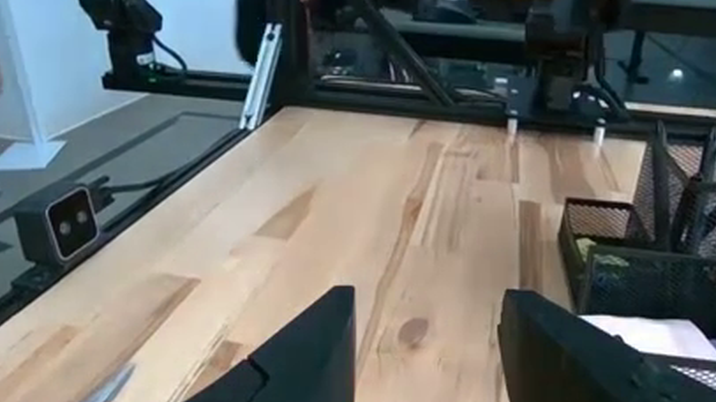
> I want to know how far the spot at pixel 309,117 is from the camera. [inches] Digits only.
29.5
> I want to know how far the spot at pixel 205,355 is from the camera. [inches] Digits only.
13.3
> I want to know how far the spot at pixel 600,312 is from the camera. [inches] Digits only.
14.3
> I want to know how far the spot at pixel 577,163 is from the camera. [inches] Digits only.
24.4
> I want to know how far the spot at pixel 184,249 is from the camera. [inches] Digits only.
17.5
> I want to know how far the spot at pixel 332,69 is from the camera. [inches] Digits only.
32.2
